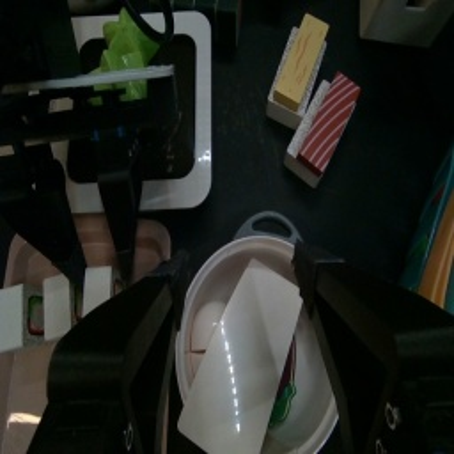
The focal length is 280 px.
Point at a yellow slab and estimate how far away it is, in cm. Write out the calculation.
Pixel: (291, 87)
Edges: (288, 57), (313, 67)
Apparent size = √((313 − 288)² + (67 − 57)²) = 27 px
Physical size ≈ 2.5 cm
Depth = focal length × physical size ÷ apparent size = 280 × 2.5 ÷ 27 = 25.9 cm
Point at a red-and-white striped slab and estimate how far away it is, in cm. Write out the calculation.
Pixel: (330, 121)
Edges: (315, 117), (344, 130)
Apparent size = √((344 − 315)² + (130 − 117)²) = 32 px
Physical size ≈ 2.8 cm
Depth = focal length × physical size ÷ apparent size = 280 × 2.8 ÷ 32 = 24.5 cm
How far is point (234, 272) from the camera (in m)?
0.225
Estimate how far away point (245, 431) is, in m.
0.187
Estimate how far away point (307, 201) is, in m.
0.273
